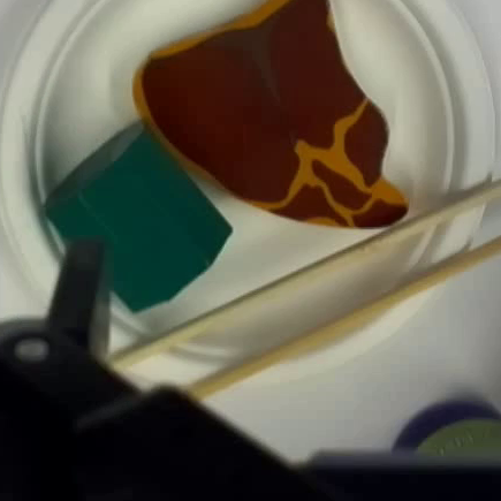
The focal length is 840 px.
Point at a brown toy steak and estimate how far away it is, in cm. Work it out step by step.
Position in the image: (248, 97)
Endpoints: (220, 26), (311, 223)
Apparent size = √((311 − 220)² + (223 − 26)²) = 217 px
True size ≈ 6.7 cm
Depth = focal length × true size / apparent size = 840 × 6.7 / 217 = 25.9 cm
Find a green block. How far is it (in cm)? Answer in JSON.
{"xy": [130, 203], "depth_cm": 24.6}
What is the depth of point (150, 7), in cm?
26.2
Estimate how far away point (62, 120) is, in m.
0.26
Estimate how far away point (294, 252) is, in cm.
28.4
